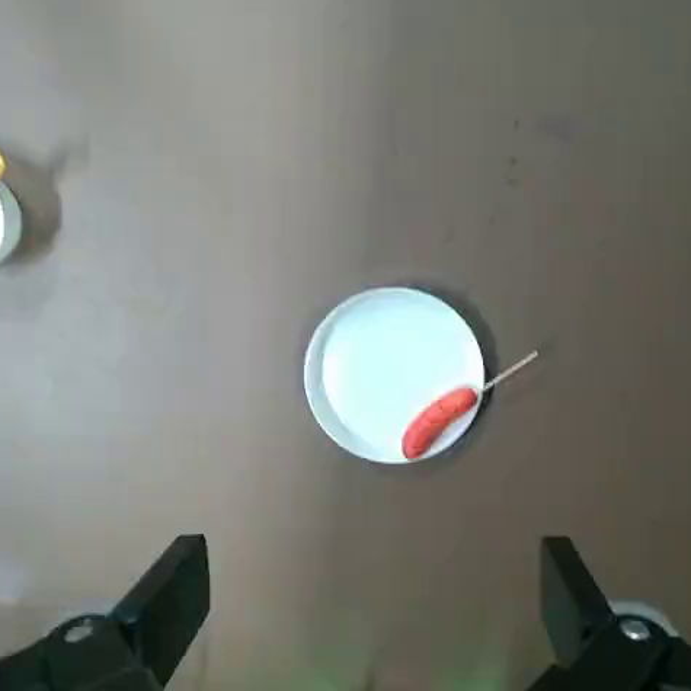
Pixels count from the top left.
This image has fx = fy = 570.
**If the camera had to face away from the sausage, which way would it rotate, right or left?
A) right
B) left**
B

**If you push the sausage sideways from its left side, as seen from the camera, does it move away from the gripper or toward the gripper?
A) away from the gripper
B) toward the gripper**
A

